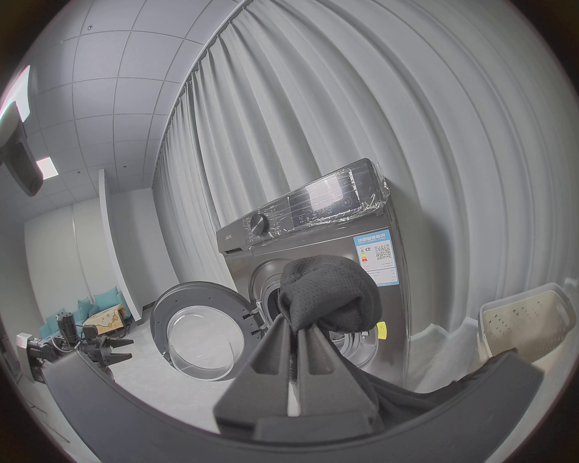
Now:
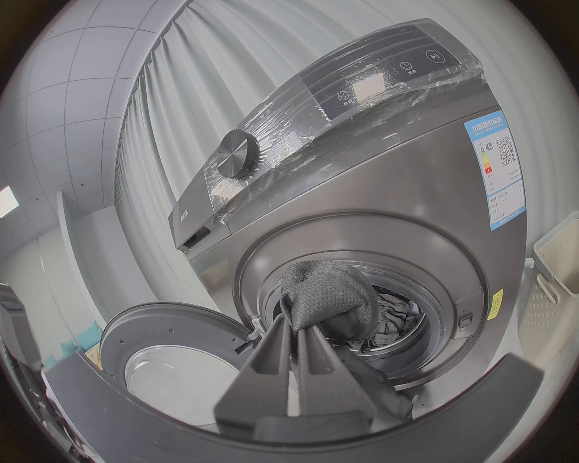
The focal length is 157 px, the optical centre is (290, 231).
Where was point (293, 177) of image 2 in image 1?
[281, 242]
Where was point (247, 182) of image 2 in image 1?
[263, 238]
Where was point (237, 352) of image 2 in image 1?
[243, 318]
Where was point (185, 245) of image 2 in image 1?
[225, 252]
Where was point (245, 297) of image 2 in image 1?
[255, 288]
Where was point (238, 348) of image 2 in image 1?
[245, 315]
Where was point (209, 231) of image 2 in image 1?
[241, 250]
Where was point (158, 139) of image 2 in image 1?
[203, 148]
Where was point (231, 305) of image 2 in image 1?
[246, 291]
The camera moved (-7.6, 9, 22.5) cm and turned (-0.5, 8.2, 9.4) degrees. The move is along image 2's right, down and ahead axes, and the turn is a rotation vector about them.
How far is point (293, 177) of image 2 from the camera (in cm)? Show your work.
Match in image 1: (281, 242)
Lens distortion: small
Corrected for the turn = (281, 242) rotated by (0.5, -8.2, -9.4) degrees = (260, 244)
Parallax in y = 244 − 177 = 67 px
Pixels from centre = 244 − 231 = 13 px
Depth = (focal length × move down − pixels from centre × move ahead) ÷ parallax = (157 × 9 − 13 × 22.5) ÷ 67 = (1413 − 292.5) ÷ 67 = 1120.5 ÷ 67 = 16.7 cm
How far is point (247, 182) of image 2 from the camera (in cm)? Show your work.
Match in image 1: (263, 238)
Lens distortion: small
Corrected for the turn = (263, 238) rotated by (0.5, -8.2, -9.4) degrees = (241, 243)
Parallax in y = 243 − 182 = 61 px
Pixels from centre = 243 − 231 = 12 px
Depth = (focal length × move down − pixels from centre × move ahead) ÷ parallax = (157 × 9 − 12 × 22.5) ÷ 61 = (1413 − 270) ÷ 61 = 1143 ÷ 61 = 18.7 cm
